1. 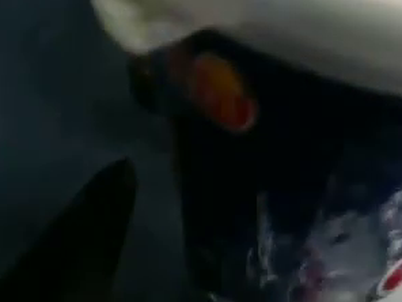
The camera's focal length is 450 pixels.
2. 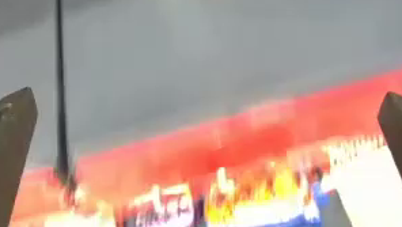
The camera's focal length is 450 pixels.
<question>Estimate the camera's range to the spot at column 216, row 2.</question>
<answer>33.8 centimeters</answer>
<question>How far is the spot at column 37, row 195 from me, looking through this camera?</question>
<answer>29.5 centimeters</answer>
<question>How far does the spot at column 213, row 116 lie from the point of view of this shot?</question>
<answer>28.3 centimeters</answer>
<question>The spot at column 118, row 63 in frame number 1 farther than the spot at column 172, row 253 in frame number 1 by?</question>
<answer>8.0 centimeters</answer>
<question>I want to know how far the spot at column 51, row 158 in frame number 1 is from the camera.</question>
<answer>27.0 centimeters</answer>
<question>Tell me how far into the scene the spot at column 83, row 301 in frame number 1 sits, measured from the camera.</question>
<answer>9.4 centimeters</answer>
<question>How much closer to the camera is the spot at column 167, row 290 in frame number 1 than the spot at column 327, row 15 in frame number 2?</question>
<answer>8.9 centimeters</answer>
